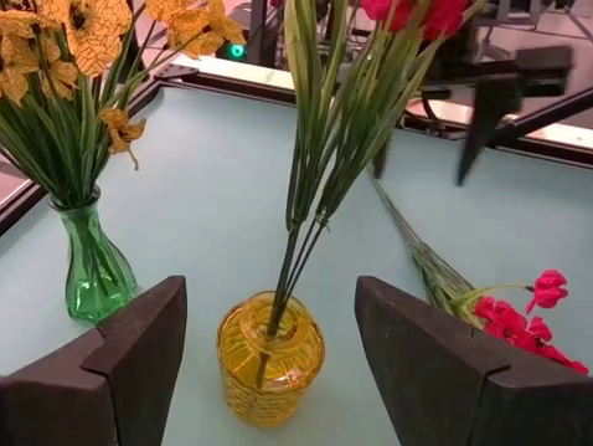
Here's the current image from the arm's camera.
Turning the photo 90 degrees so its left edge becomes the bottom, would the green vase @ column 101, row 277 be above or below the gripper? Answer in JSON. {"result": "below"}
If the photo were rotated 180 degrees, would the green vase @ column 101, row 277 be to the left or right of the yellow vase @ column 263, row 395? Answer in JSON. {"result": "right"}
